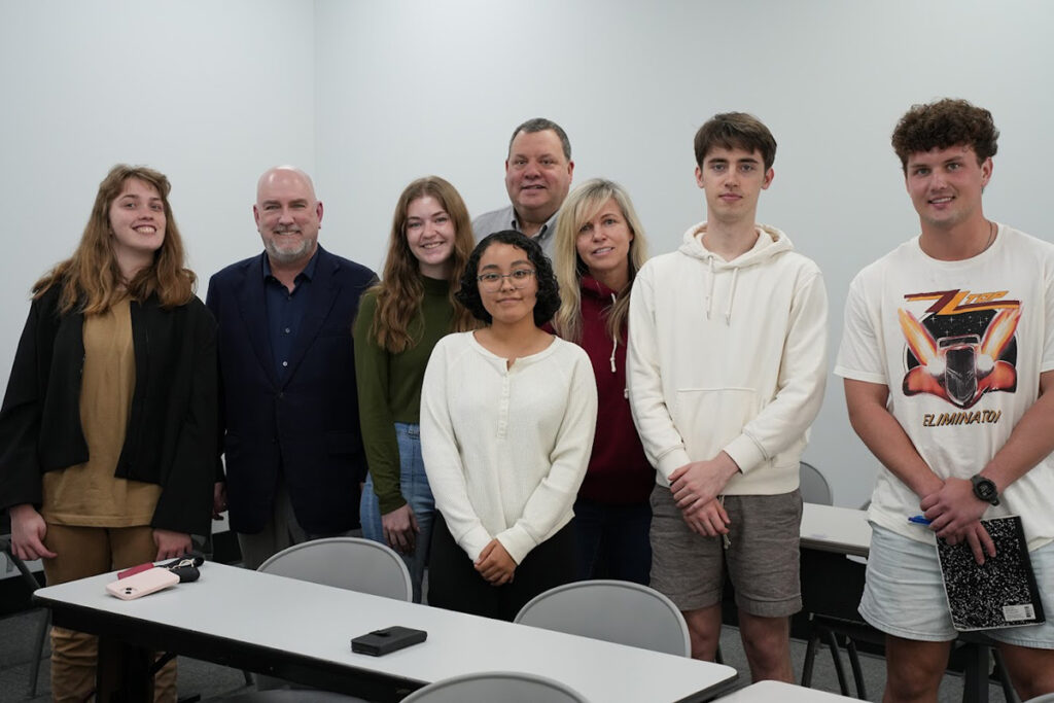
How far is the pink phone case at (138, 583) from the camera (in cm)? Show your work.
Endpoints: (109, 595), (174, 573)
Physical size ≈ 17.3 cm
Apparent size = √((174 − 109)² + (595 − 573)²) = 69 px
Focal length ≈ 1020 px
Depth = focal length × physical size ÷ apparent size = 1020 × 17.3 ÷ 69 = 255.7 cm
